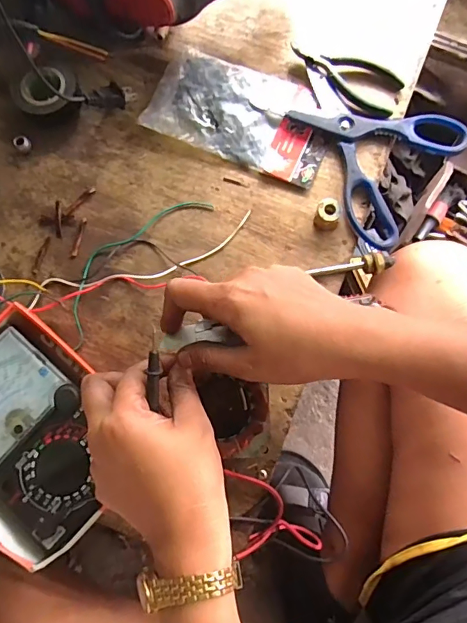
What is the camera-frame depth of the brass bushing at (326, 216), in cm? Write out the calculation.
Edge pixels: (326, 198), (326, 231)
Physical span across the line of sight ≈ 3.0 cm
Apparent span = 231 - 198 = 33 px
Focal length ≈ 450 px
Depth = focal length * physical span / apparent span = 450 * 3.0 / 33 = 40.9 cm
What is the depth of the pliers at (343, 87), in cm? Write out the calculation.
Edge pixels: (291, 45), (391, 115)
Physical span across the line of sight ≈ 11.7 cm
Apparent span = sqrt((391 - 291)^2 + (115 - 45)^2) = 122 px
Depth = focal length * physical span / apparent span = 450 * 11.7 / 122 = 43.2 cm
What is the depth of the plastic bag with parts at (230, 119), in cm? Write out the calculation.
Edge pixels: (155, 90), (325, 153)
Physical span across the line of sight ≈ 17.3 cm
Apparent span = sqrt((325 - 155)^2 + (153 - 90)^2) = 181 px
Depth = focal length * physical span / apparent span = 450 * 17.3 / 181 = 43.0 cm
